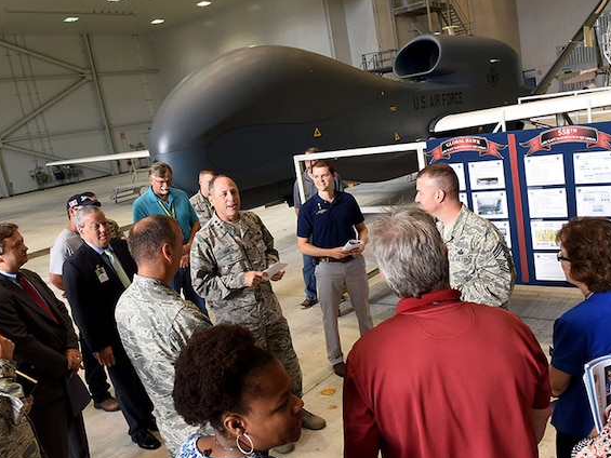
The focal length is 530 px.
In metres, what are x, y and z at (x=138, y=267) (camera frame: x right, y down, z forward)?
(-0.69, 0.16, 2.29)

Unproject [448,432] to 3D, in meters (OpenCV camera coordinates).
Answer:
(0.39, 0.55, 1.41)

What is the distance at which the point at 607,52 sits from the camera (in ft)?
61.2

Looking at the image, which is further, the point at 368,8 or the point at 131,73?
the point at 131,73

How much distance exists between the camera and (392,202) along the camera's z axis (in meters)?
10.6

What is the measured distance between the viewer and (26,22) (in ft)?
71.2

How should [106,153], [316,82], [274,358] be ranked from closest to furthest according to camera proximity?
[274,358] < [316,82] < [106,153]

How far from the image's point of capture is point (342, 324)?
198 inches

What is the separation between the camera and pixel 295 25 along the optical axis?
2032 centimetres

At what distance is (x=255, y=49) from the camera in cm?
748

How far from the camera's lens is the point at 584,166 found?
3862mm

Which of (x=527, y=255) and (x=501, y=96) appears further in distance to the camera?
(x=501, y=96)

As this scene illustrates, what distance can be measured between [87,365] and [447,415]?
3.30 metres

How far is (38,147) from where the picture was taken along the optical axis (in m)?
24.1

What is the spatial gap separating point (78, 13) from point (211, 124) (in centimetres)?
1836

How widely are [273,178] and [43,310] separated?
453 cm

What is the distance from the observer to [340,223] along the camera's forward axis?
4025 millimetres

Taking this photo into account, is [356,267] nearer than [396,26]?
Yes

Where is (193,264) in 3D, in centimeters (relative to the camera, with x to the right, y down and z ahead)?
(-68, 21, 329)

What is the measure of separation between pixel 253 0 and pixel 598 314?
22.5 meters

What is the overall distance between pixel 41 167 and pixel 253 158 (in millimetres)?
20331

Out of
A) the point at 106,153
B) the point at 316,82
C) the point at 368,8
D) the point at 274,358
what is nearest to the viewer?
the point at 274,358

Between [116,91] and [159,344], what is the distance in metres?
26.8
